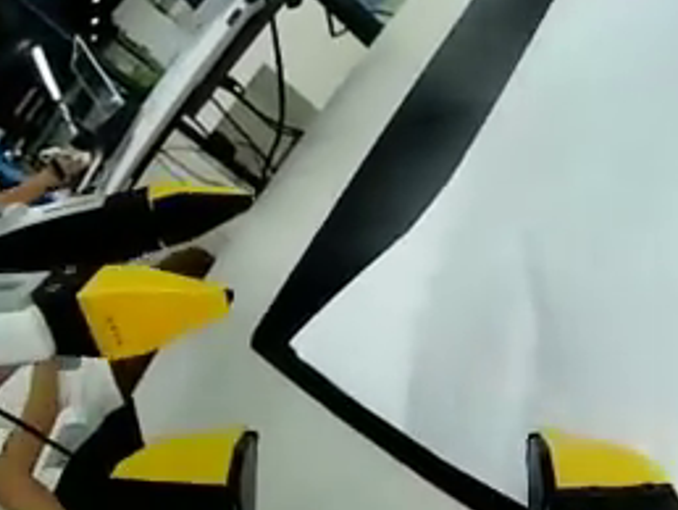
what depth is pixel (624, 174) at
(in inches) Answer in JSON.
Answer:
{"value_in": 7.0}
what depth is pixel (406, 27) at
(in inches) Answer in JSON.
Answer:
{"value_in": 19.4}
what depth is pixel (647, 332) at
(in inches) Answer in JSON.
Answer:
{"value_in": 5.4}
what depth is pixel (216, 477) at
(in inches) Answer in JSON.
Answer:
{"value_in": 3.6}
